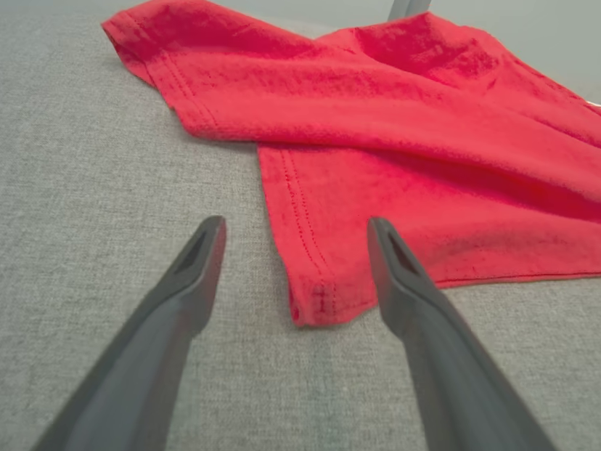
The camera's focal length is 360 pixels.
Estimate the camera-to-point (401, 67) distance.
25.0 centimeters, roughly.
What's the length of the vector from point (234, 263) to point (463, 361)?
They're about 10.4 centimeters apart.
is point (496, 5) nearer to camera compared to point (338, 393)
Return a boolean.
false
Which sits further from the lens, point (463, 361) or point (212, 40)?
I think point (212, 40).
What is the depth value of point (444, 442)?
Point (444, 442) sits about 6.3 centimeters away.
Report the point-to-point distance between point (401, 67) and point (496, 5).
About 59.9 centimeters.
